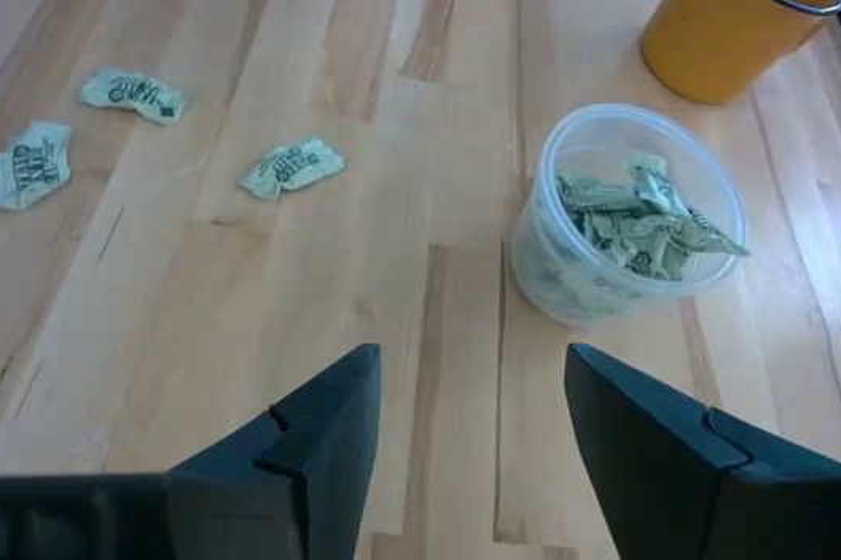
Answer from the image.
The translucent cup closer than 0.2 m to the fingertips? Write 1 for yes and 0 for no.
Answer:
1
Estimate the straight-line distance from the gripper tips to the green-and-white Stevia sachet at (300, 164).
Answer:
0.227 m
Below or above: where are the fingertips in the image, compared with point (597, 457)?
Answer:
above
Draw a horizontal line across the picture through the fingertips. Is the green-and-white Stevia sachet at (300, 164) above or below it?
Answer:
above
